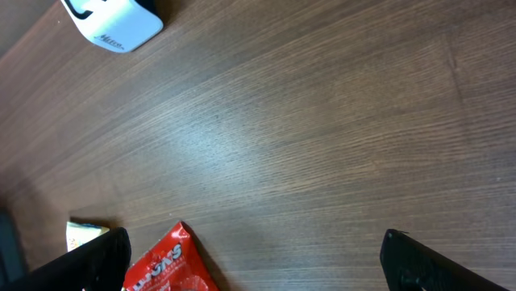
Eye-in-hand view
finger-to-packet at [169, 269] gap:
28.2 cm
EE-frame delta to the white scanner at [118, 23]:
left by 15.8 cm / up by 7.4 cm / forward by 25.5 cm
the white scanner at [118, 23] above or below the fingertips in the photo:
above
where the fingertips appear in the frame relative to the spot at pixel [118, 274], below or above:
above
